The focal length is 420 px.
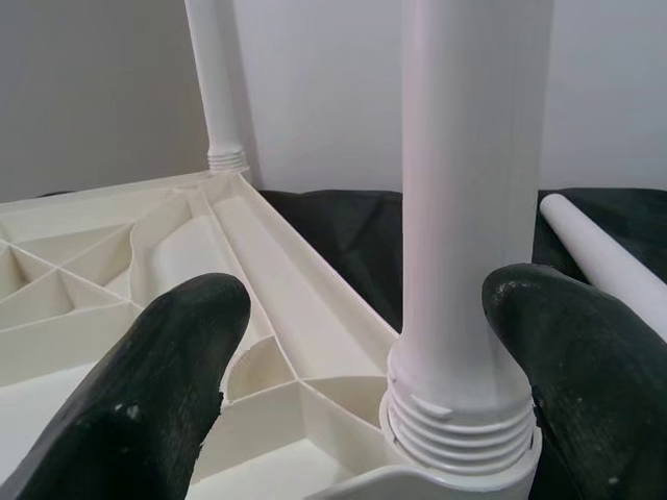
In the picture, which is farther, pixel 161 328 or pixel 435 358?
pixel 435 358

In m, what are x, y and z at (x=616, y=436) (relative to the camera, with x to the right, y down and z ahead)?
(0.042, 0.028, 0.062)

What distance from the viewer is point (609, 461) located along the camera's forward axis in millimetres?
63

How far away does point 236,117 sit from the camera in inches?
23.97

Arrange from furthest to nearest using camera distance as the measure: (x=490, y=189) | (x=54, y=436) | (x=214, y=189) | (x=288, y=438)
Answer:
(x=214, y=189) > (x=288, y=438) > (x=490, y=189) > (x=54, y=436)

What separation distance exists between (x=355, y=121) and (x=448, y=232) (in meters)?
0.459

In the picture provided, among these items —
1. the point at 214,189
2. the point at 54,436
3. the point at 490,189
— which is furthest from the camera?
the point at 214,189

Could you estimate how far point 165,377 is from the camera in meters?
0.064

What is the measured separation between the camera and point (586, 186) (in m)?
0.465

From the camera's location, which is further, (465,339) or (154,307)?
(465,339)

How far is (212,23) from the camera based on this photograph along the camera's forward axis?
550 mm

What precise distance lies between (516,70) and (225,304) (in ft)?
0.280

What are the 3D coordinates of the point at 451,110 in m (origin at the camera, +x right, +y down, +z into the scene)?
(0.028, -0.033, 0.102)

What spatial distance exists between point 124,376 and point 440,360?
0.086m

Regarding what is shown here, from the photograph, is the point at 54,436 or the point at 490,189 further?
the point at 490,189

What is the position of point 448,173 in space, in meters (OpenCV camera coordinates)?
(0.029, -0.018, 0.106)

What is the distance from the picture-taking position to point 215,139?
0.593 meters

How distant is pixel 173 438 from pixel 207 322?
0.83 inches

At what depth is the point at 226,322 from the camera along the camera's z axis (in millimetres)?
86

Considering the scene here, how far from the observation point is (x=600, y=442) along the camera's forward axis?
6.4 cm

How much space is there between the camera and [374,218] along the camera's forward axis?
445 millimetres

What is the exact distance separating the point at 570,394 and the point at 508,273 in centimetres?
3.0
